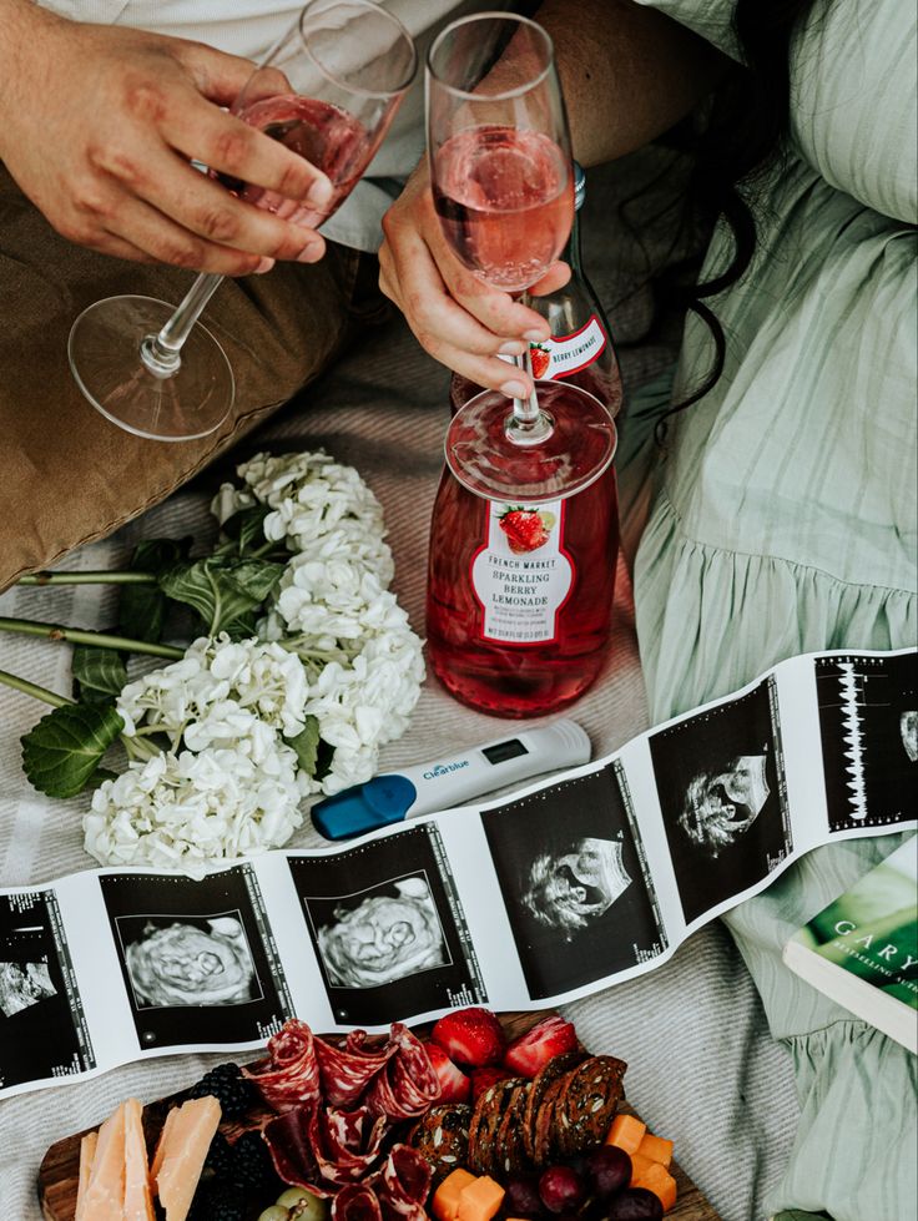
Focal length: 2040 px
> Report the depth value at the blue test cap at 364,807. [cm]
104.6 cm
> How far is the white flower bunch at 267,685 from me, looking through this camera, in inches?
39.6 in
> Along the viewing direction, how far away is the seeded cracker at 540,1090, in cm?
91.1 cm
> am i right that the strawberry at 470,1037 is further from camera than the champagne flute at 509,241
yes
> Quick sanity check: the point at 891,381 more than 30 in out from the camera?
yes
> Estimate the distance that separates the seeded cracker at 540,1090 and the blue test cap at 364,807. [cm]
19.5 cm
